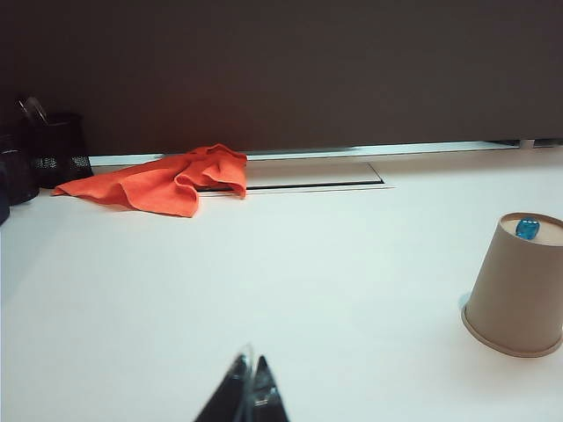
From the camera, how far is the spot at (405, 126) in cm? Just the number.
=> 70.7
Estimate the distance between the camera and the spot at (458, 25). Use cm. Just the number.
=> 63.4
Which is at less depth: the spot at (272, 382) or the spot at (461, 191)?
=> spot at (272, 382)
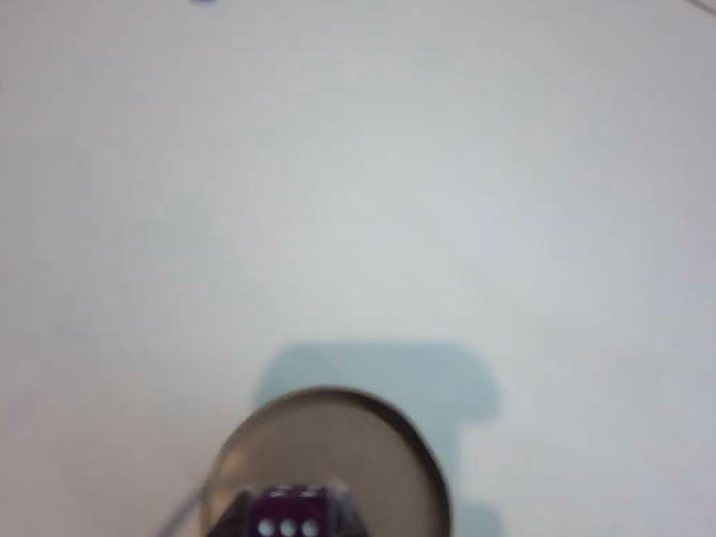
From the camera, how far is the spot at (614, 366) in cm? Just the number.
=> 24.6
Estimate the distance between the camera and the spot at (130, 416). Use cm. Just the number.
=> 23.4
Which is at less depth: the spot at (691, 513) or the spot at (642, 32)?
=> spot at (691, 513)
